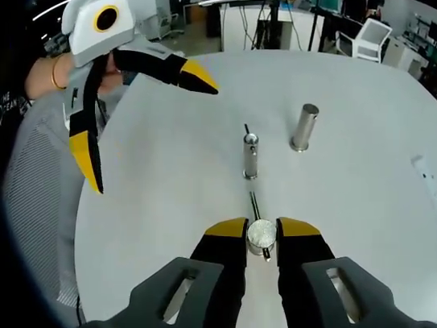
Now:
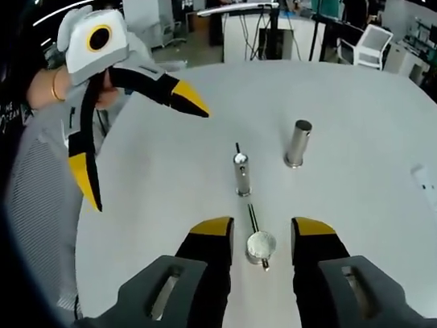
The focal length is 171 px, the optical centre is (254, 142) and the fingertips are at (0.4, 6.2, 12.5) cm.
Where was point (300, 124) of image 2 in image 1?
[307, 108]
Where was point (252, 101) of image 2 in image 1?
[256, 87]
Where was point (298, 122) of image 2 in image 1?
[305, 105]
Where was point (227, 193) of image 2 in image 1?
[233, 177]
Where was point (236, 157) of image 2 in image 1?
[246, 137]
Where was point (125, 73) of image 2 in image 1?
[130, 55]
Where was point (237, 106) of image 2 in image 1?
[242, 91]
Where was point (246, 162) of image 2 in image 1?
[256, 142]
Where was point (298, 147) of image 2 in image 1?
[304, 131]
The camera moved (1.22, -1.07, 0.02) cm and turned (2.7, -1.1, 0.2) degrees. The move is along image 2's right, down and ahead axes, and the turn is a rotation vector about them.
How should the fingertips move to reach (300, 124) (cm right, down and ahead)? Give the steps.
Match in image 1: (307, 108)
Lens distortion: too large to triangulate
Depth ≈ 18.1 cm
Right of the camera ≈ 5.1 cm
Down from the camera ≈ -1.9 cm
From the fingertips = (right, down, depth) - fingertips = (5.1, -1.9, 18.1) - (0.4, 6.2, 12.5) = (4.7, -8.1, 5.6) cm
Between the fingers? no
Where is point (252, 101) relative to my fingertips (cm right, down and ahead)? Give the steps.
Match in image 1: (256, 87)
Lens distortion: small
With the camera's turn undone = (256, 87) rotated by (-2.7, 1.1, -0.2) degrees = (259, 96)
Parallax in x = 259 - 252 = 7 px, too small to triangulate
Depth ≈ 31.9 cm
Right of the camera = (x - centre x) * depth / focal length = (252 - 254) * 31.9 / 171 = -0.4 cm
Down from the camera = (y - centre y) * depth / focal length = (101 - 142) * 31.9 / 171 = -7.6 cm
From the fingertips = (right, down, depth) - fingertips = (-0.4, -7.6, 31.9) - (0.4, 6.2, 12.5) = (-0.8, -13.8, 19.4) cm
Between the fingers? no
